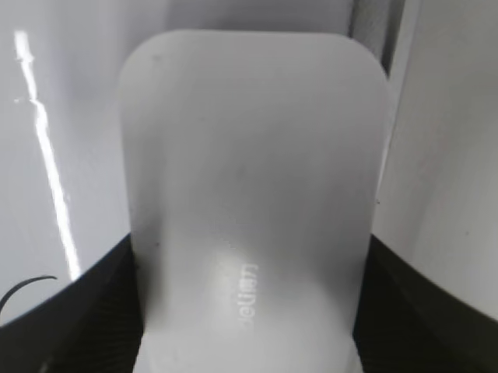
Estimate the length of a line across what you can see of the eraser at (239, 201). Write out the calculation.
Actual size ≈ 6.1 cm
Opposite edges: (128, 201), (373, 201)
Size in the image = 373 - 128 = 245 px
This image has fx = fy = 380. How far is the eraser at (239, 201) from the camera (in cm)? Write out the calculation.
Depth = focal length * actual size / size in the image = 380 * 6.1 / 245 = 9.5 cm
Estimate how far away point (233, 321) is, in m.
0.109
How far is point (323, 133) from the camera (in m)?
0.089
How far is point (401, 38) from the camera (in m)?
0.121
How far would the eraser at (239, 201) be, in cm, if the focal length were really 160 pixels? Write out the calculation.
Depth = focal length * actual size / size in the image = 160 * 6.1 / 245 = 4.0 cm
